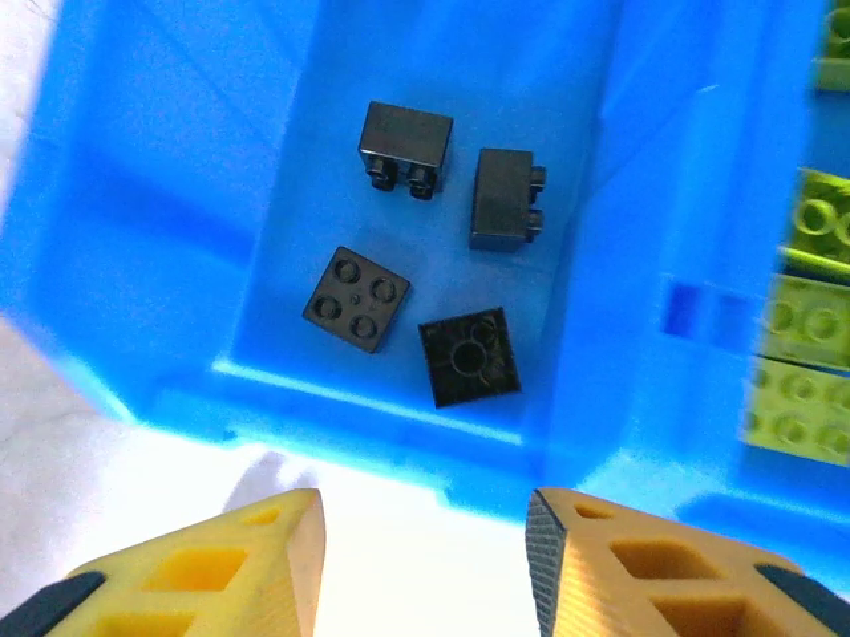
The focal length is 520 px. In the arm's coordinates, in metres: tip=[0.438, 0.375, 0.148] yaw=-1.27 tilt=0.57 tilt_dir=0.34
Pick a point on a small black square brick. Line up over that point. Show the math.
Small black square brick: at (468, 348)
Going straight down, the gripper lands at: (432, 456)
Offset right in the image ≈ 0.013 m
Offset up in the image ≈ 0.036 m
Image right, in the arm's axes = (cos(yaw), sin(yaw)) = (cos(-1.27), sin(-1.27)) = (0.296, -0.955)
Image up, in the arm's axes = (-sin(yaw), cos(yaw)) = (0.955, 0.296)
Move = offset right × image right + offset up × image up = 0.013 × (0.296, -0.955) + 0.036 × (0.955, 0.296) = (0.038, -0.002) m
Target = tip + move = (0.438, 0.375) + (0.038, -0.002) = (0.476, 0.373) m
Distance to move = √(0.038² + (-0.002)²) = 0.038 m
Lined up to begin with (within 0.02 m)? 0.038 ≥ 0.02, so no
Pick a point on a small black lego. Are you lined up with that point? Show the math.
Small black lego: at (403, 146)
Going straight down, the gripper lands at: (432, 456)
Offset right in the image ≈ -0.010 m
Offset up in the image ≈ 0.108 m
Image right, in the arm's axes = (cos(yaw), sin(yaw)) = (cos(-1.27), sin(-1.27)) = (0.296, -0.955)
Image up, in the arm's axes = (-sin(yaw), cos(yaw)) = (0.955, 0.296)
Move = offset right × image right + offset up × image up = -0.010 × (0.296, -0.955) + 0.108 × (0.955, 0.296) = (0.100, 0.042) m
Target = tip + move = (0.438, 0.375) + (0.100, 0.042) = (0.538, 0.417) m
Distance to move = √(0.100² + 0.042²) = 0.108 m
Lined up (within 0.02 m)? 0.108 ≥ 0.02, so no
